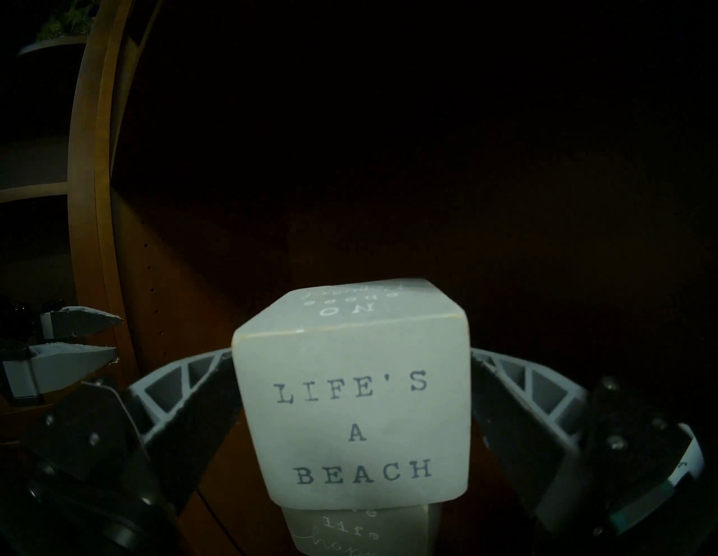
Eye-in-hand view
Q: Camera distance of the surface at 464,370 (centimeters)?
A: 7.8 cm
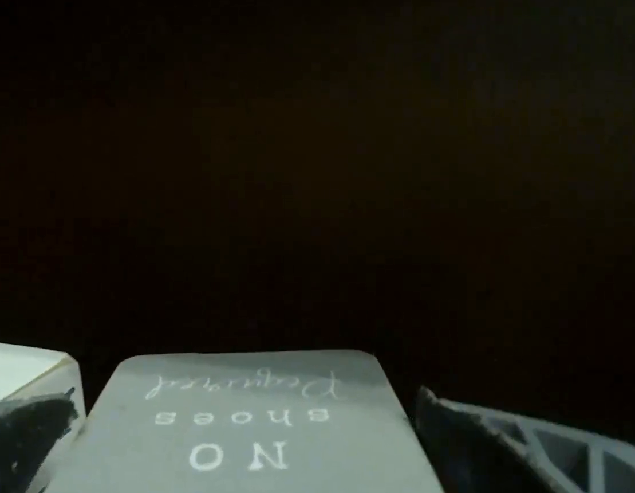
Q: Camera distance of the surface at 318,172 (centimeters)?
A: 28.0 cm
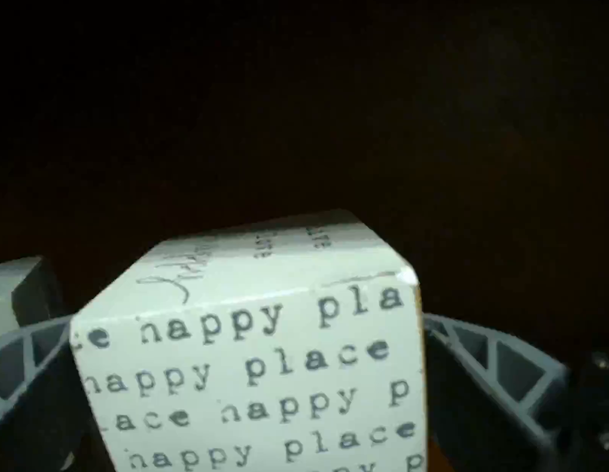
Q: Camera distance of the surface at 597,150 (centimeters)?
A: 24.1 cm
